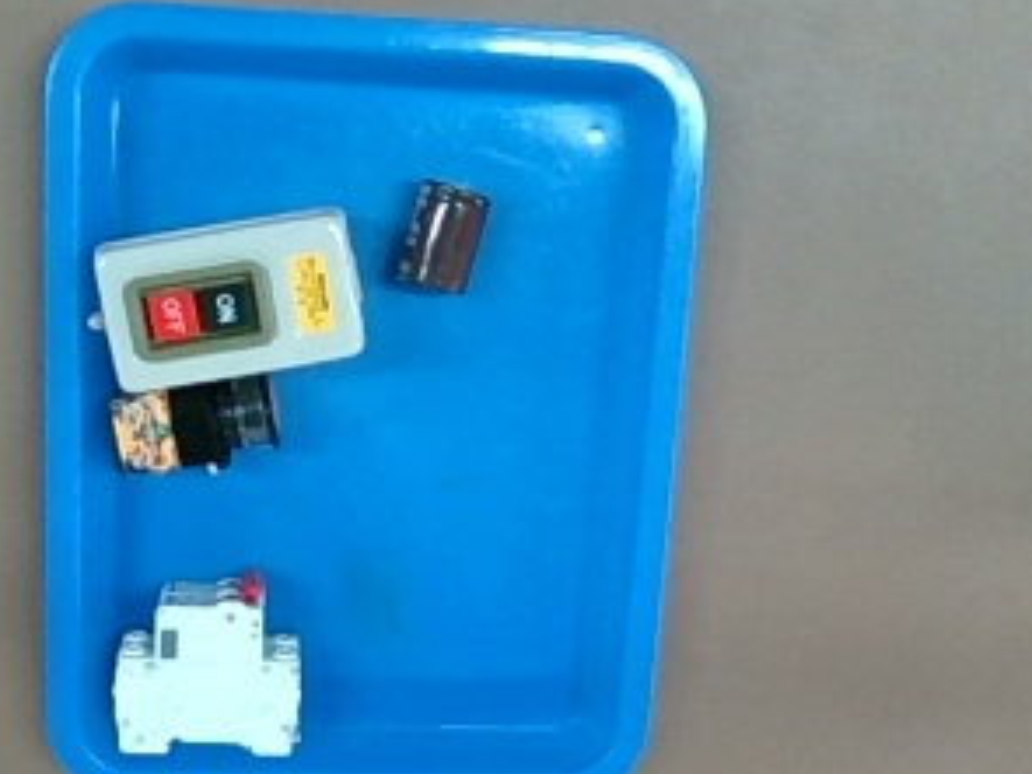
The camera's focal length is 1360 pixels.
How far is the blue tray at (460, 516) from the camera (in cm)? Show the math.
Actual size: about 26.4 cm
Edges: (46, 394), (678, 432)
Apparent size = sqrt((678 - 46)^2 + (432 - 394)^2) = 633 px
Distance = focal length * actual size / apparent size = 1360 * 26.4 / 633 = 56.7 cm
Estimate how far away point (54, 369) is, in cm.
55.0
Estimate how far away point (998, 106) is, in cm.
58.5
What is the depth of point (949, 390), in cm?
61.3
